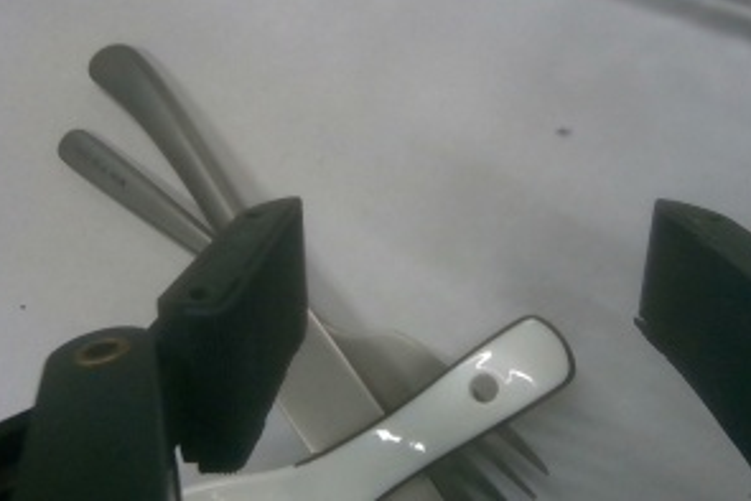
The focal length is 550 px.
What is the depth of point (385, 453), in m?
0.12
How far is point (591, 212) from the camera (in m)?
0.15
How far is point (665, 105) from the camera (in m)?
0.15
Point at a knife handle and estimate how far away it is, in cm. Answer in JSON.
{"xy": [123, 75], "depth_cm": 19.6}
